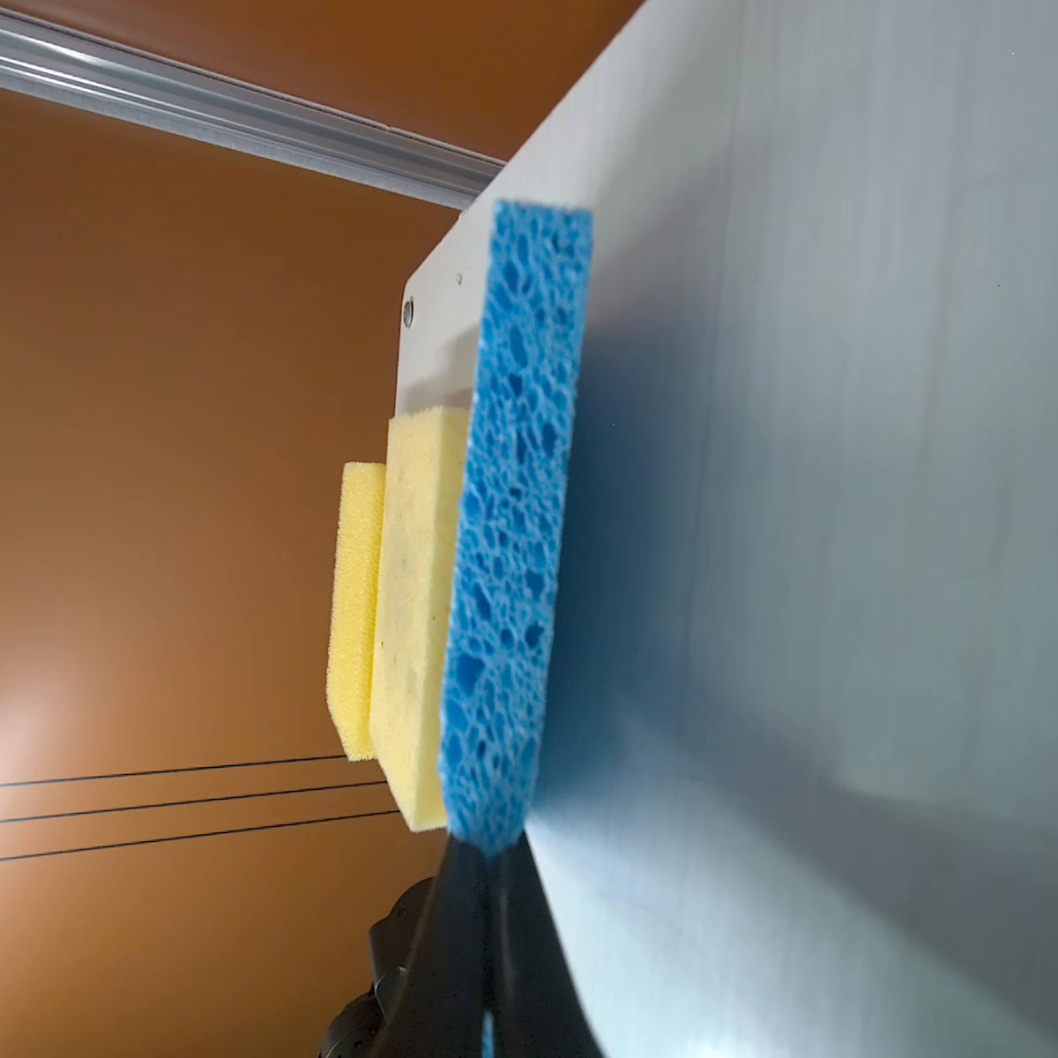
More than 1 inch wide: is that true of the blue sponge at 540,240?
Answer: No.
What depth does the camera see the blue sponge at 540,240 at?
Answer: 3.4 inches.
